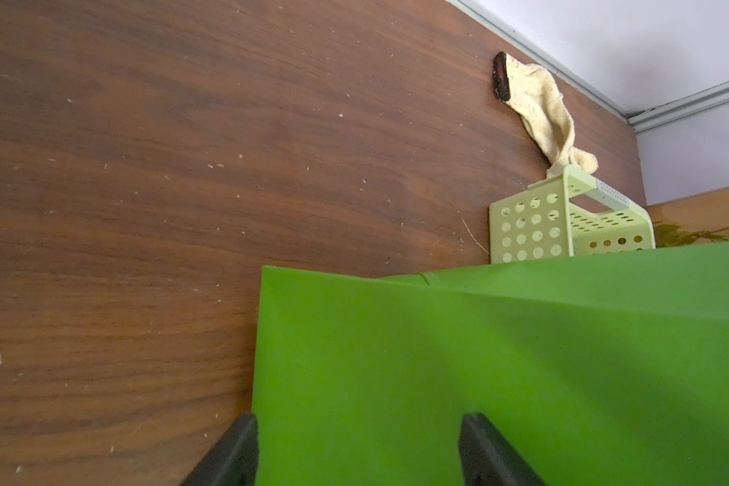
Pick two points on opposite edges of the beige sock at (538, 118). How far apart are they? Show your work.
Physical span: about 6.4 cm
Opposite edges: (524, 128), (563, 101)
Apparent span = sqrt((563 - 524)^2 + (128 - 101)^2) = 47 px
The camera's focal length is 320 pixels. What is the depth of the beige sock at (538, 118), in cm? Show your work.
Distance = focal length * physical span / apparent span = 320 * 6.4 / 47 = 43.6 cm
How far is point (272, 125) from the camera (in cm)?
23.3
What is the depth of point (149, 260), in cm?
17.9
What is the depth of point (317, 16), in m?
0.27
